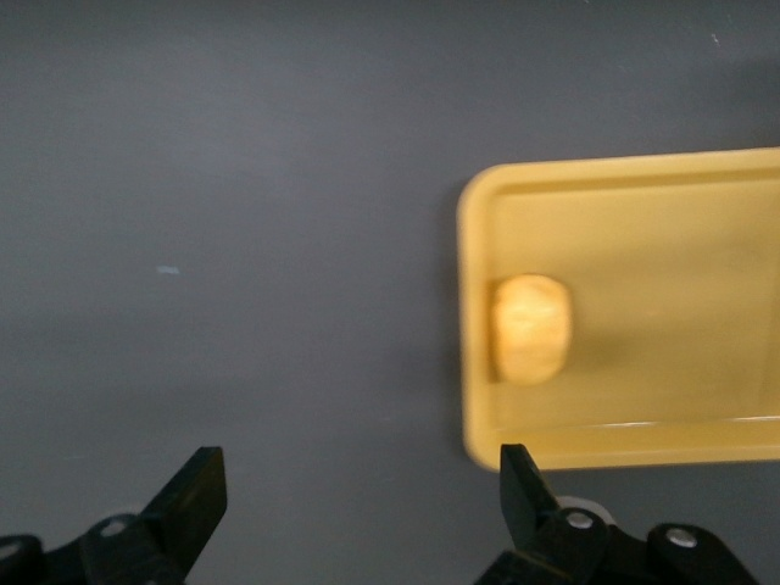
[INFO] three-part gripper move to the tray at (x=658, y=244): 23cm right / 9cm up / 24cm forward
